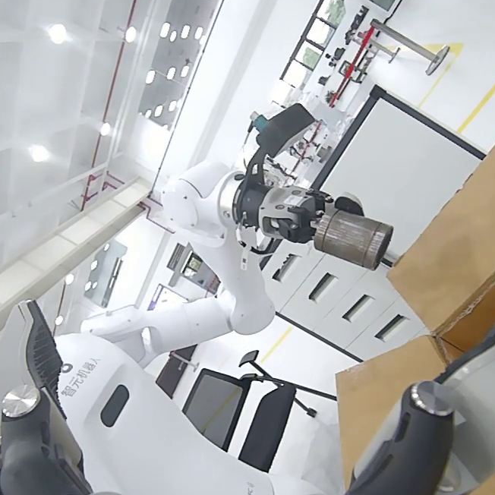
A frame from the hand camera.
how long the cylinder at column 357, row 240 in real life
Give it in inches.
3.0 in.
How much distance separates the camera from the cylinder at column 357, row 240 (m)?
0.397 m.
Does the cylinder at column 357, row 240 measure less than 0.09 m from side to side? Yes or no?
Yes.
